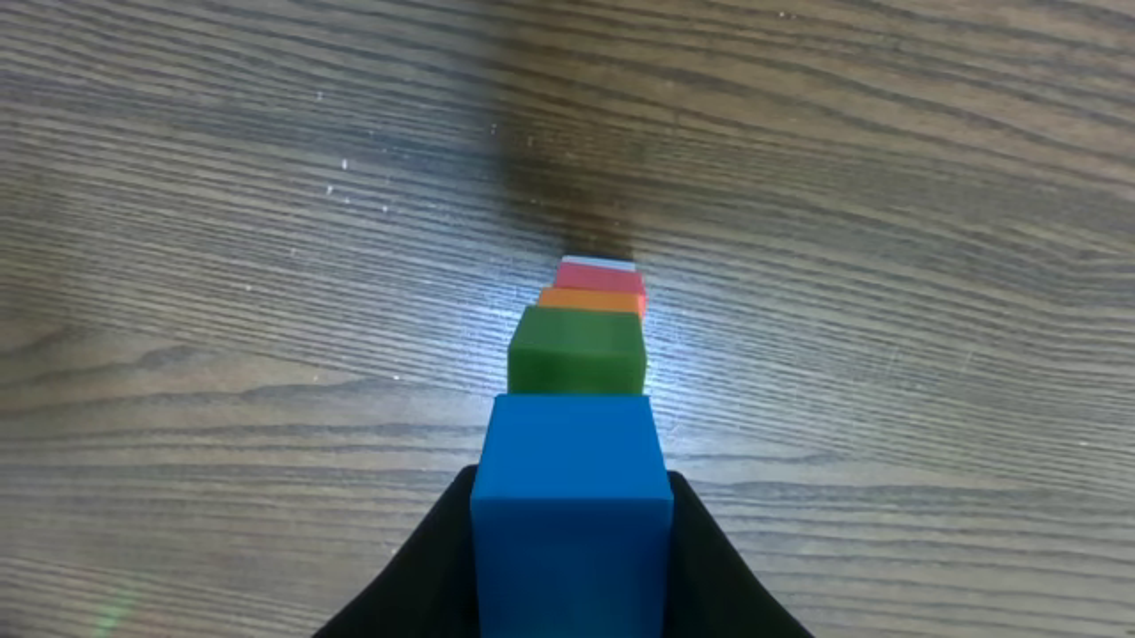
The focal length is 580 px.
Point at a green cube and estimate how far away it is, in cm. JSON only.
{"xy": [577, 348], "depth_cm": 11.2}
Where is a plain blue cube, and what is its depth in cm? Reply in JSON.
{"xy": [573, 497], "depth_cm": 7.5}
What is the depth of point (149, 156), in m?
0.20
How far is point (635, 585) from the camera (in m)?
0.07
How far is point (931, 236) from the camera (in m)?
0.20
